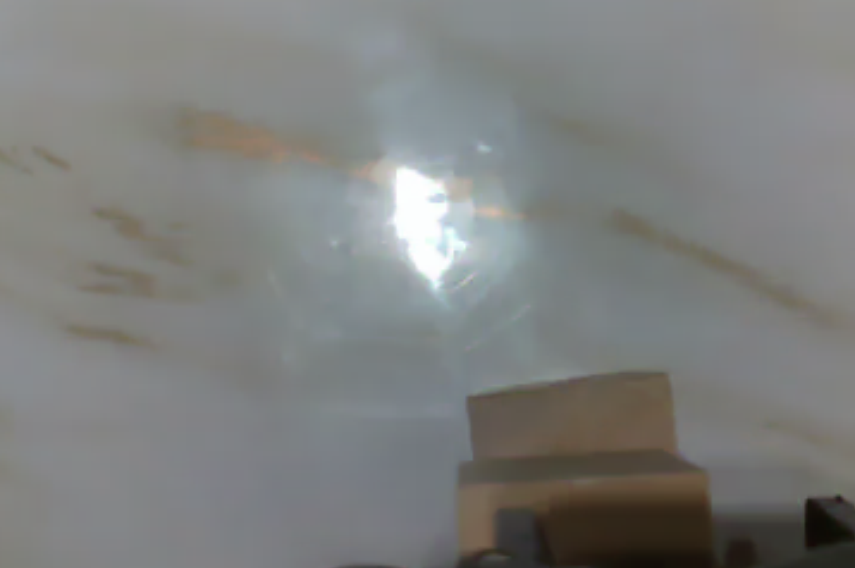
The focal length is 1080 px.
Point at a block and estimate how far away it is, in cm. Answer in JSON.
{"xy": [607, 411], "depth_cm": 30.3}
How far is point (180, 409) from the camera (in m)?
0.36
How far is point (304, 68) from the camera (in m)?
0.37
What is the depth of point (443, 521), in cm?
36.0
